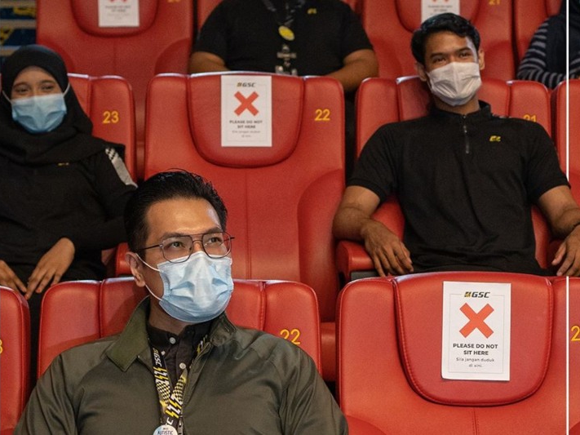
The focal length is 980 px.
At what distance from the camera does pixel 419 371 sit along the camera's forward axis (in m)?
1.70

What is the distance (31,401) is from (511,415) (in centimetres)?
81

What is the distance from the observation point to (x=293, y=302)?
1.72m

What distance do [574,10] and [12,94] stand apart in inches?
70.4

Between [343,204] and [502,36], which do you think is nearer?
[343,204]

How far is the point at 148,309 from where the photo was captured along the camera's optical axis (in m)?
1.67

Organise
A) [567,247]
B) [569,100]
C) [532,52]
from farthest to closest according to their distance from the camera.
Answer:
1. [532,52]
2. [569,100]
3. [567,247]

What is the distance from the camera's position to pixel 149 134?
7.91 ft

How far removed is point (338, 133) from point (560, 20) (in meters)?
1.05

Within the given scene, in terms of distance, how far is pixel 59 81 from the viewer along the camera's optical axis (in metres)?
2.47

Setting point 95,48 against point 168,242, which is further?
point 95,48

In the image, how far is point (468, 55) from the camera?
253 centimetres

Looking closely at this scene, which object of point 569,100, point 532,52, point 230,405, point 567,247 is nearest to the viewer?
point 230,405

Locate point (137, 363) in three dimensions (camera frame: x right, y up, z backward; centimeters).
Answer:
(-24, -23, -157)

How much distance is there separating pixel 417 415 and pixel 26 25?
2446 mm

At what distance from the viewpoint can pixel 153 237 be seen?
163cm

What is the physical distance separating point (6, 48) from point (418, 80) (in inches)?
65.9

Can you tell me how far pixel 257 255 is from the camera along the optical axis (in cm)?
237

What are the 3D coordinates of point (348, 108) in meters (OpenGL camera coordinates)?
(0.18, 0.33, -2.93)

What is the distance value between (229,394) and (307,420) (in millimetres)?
129

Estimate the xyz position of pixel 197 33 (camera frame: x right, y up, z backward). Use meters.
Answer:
(-0.31, 0.62, -3.30)

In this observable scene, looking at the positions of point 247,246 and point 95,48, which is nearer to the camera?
point 247,246

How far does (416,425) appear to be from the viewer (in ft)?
5.54
